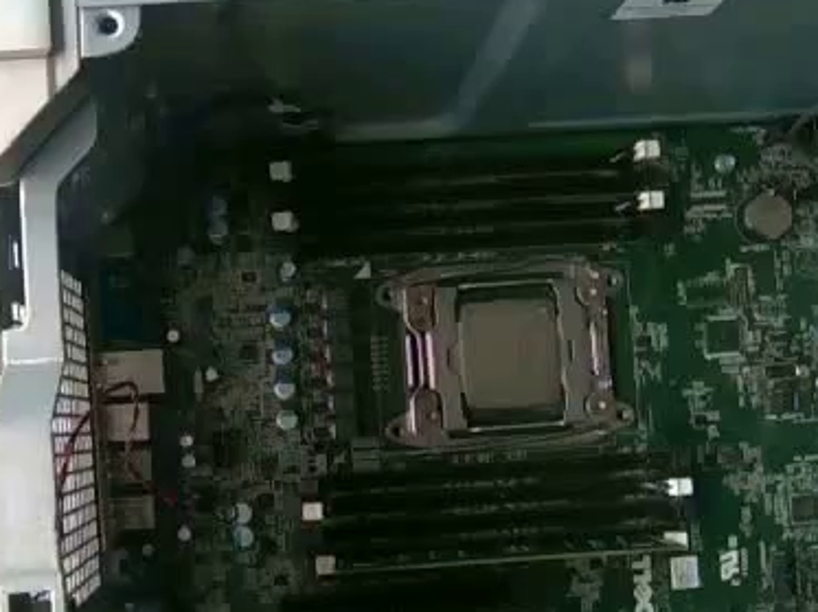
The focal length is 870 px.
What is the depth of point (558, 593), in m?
0.358
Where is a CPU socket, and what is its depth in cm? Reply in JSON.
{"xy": [507, 347], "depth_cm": 35.4}
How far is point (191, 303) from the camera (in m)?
0.358
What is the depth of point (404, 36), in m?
0.267
